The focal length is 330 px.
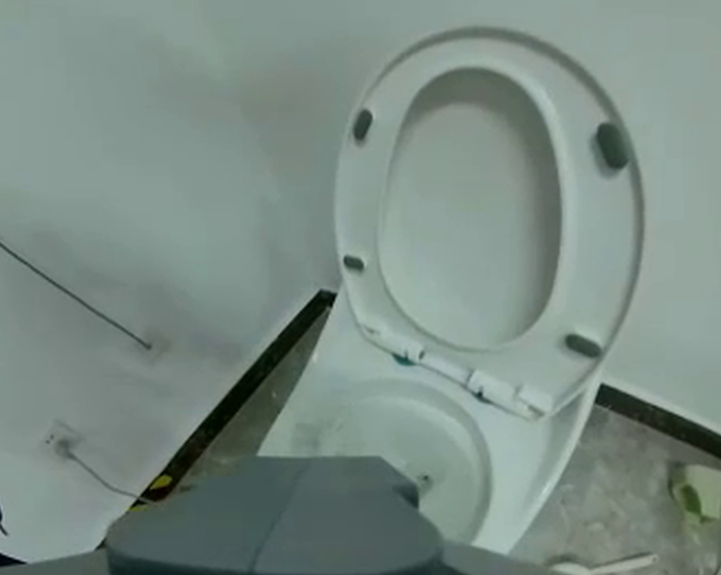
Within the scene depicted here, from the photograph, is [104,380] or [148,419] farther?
[148,419]

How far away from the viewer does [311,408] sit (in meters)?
0.52

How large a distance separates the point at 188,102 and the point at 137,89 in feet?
0.44

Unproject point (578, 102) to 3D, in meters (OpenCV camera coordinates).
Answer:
(0.185, -0.163, 0.257)

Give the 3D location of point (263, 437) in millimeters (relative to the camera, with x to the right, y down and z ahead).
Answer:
(-305, 470, 946)

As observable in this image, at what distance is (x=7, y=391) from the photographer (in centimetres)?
46.2

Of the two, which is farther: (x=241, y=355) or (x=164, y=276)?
(x=241, y=355)

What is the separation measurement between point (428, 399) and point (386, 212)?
0.991 ft

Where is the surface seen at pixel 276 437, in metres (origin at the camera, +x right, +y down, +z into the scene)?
(-0.133, 0.239, 0.483)

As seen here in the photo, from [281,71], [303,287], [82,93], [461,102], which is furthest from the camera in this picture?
[303,287]

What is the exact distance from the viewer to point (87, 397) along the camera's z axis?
2.028 feet

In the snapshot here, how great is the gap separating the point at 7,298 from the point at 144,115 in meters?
0.51

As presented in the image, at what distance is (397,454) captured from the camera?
60.6 cm

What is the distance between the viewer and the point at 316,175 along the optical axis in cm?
91.2

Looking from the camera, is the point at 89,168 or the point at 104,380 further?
the point at 104,380

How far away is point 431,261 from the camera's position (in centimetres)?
45.4

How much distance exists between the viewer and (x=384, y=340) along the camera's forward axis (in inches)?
21.13

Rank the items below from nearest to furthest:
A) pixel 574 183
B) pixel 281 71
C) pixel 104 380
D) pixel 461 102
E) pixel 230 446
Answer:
1. pixel 574 183
2. pixel 461 102
3. pixel 104 380
4. pixel 281 71
5. pixel 230 446

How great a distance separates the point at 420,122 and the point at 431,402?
40.6 centimetres

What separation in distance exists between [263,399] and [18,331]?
29.88 inches

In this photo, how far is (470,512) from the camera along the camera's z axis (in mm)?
405

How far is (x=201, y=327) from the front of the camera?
0.88 meters

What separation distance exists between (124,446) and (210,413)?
289 millimetres
